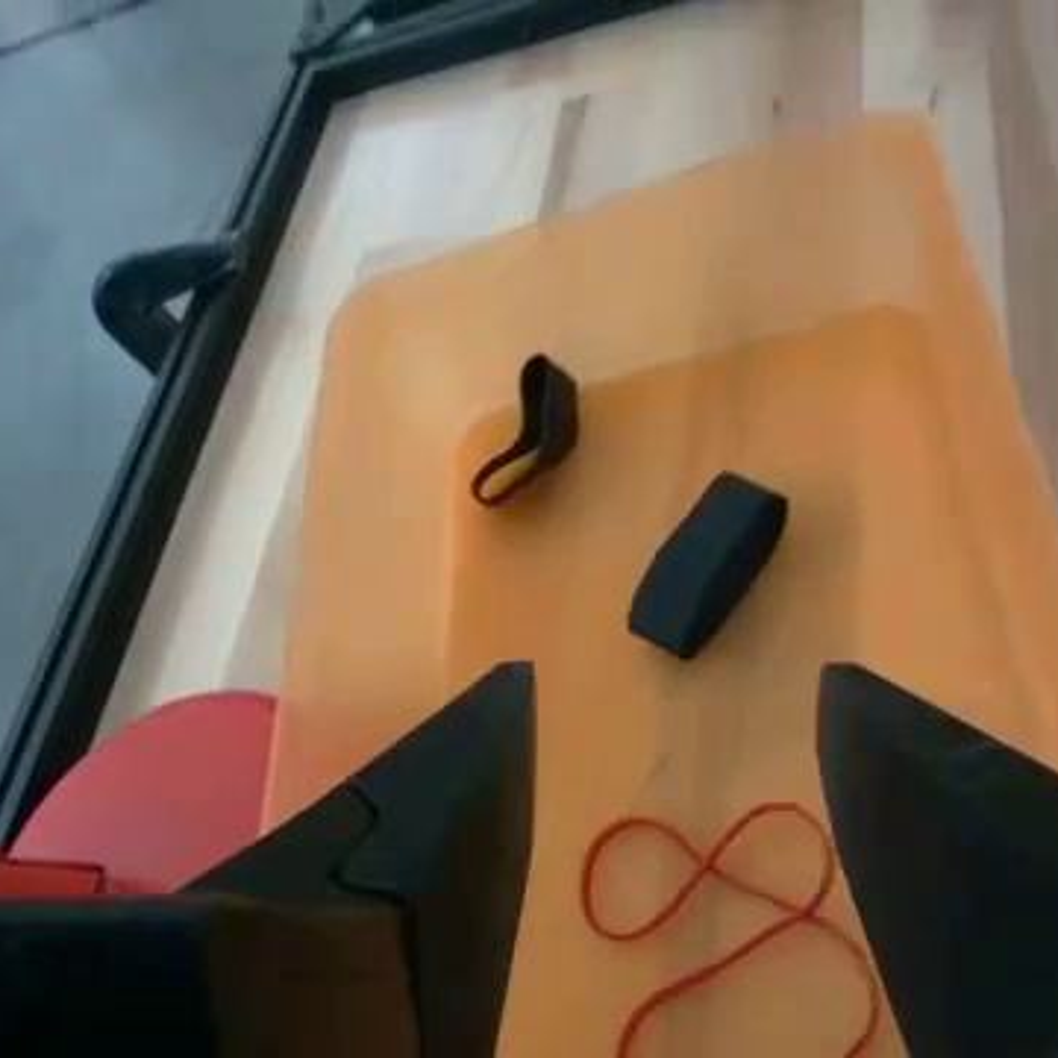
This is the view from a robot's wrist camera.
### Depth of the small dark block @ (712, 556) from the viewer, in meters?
0.264m, roughly.

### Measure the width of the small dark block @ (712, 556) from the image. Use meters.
Around 0.026m, I'd say.

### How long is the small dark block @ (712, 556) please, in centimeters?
around 5.2cm

